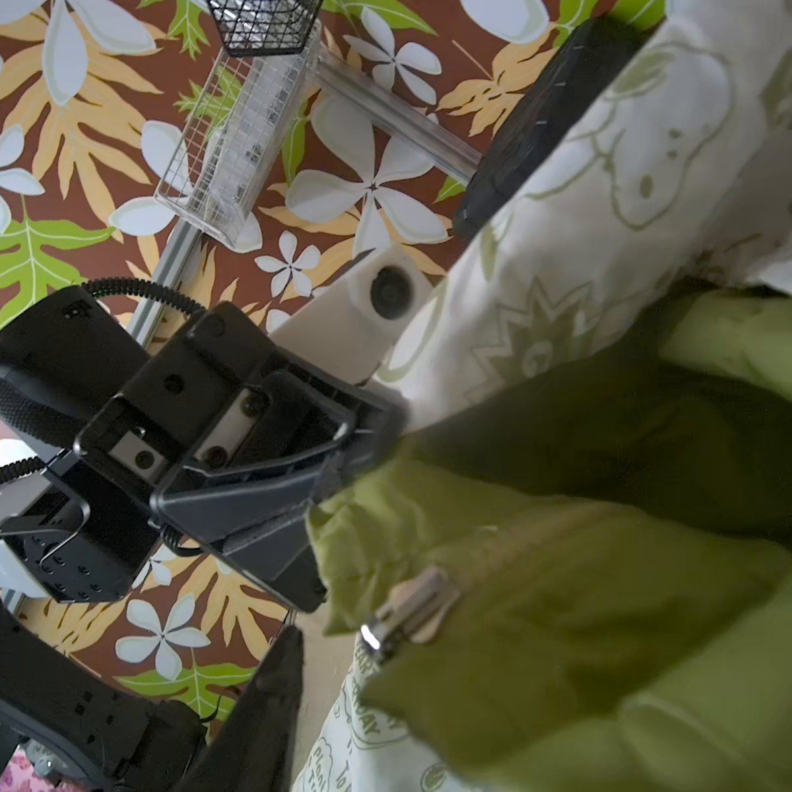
Input: Check whether the metal slider at 408,617 sits less than 9 millimetres away from the jaw tips. (Y/N)
Output: N.
